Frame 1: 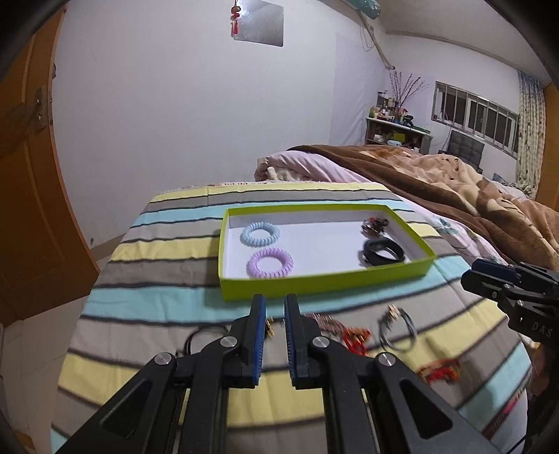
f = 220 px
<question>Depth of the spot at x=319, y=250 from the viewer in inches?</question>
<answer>About 11.4 inches.</answer>
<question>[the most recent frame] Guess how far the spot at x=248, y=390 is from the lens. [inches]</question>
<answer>Maybe 5.7 inches.</answer>
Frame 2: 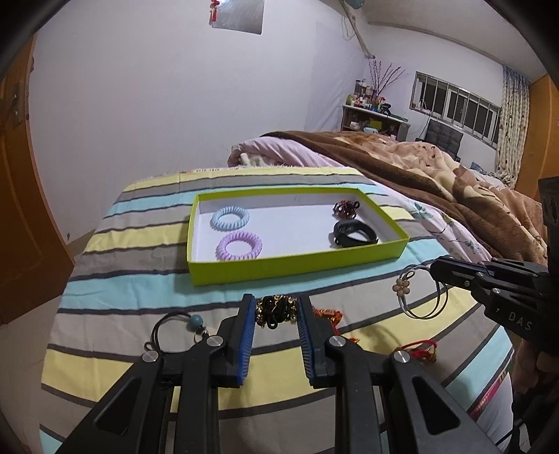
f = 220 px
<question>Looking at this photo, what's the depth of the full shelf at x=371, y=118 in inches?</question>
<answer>About 81.2 inches from the camera.</answer>
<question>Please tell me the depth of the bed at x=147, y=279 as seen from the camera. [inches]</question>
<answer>Somewhere near 8.2 inches.</answer>
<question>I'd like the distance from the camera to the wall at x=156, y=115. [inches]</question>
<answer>Roughly 35.7 inches.</answer>
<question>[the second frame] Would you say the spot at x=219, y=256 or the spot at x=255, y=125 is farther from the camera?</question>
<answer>The spot at x=255, y=125 is more distant.</answer>
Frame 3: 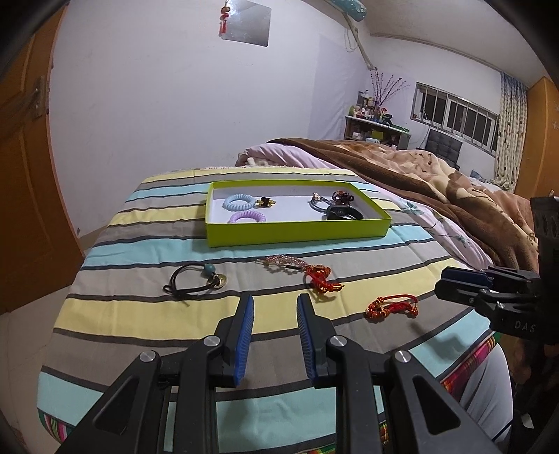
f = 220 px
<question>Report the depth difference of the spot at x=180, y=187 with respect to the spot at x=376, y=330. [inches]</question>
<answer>I'd say 9.0 inches.</answer>
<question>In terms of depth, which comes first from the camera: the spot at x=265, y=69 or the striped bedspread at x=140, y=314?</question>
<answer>The striped bedspread at x=140, y=314, by the look of it.</answer>
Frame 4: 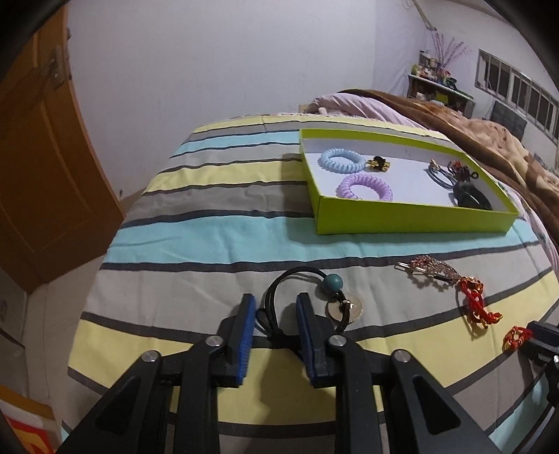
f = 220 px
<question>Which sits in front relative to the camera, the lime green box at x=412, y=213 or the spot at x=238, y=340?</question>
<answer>Pretty sure it's the spot at x=238, y=340.</answer>
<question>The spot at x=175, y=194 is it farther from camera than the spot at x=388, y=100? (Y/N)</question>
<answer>N</answer>
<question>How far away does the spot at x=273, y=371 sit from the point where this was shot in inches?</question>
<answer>3.9 inches, roughly.</answer>
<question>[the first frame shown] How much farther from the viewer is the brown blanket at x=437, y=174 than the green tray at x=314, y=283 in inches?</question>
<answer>It's 23.5 inches deeper.</answer>
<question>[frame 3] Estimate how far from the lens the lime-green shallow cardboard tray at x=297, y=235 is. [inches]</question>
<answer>That's 11.1 inches.</answer>
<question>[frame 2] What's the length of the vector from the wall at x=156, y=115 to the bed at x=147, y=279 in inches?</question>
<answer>That's roughly 45.6 inches.</answer>
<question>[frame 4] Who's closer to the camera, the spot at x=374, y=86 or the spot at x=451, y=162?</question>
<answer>The nearer one is the spot at x=451, y=162.</answer>
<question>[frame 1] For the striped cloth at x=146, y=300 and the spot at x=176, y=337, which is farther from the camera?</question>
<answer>The striped cloth at x=146, y=300 is farther.</answer>
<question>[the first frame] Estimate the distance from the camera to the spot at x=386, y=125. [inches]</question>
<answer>Around 80.1 inches.</answer>
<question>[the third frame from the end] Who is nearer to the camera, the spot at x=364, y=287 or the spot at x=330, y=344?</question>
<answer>The nearer one is the spot at x=330, y=344.</answer>
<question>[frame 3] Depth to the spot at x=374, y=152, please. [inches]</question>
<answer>Looks like 41.5 inches.</answer>
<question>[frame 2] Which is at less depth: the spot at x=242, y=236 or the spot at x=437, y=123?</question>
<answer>The spot at x=242, y=236 is closer to the camera.</answer>
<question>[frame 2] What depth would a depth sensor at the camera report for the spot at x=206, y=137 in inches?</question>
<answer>About 47.9 inches from the camera.</answer>
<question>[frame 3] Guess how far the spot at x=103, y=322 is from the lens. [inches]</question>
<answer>Roughly 6.0 inches from the viewpoint.</answer>
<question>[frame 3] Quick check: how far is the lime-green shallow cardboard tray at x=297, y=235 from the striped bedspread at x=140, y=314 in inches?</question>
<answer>About 8.3 inches.</answer>
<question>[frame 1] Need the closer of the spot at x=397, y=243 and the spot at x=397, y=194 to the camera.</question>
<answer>Going with the spot at x=397, y=243.</answer>
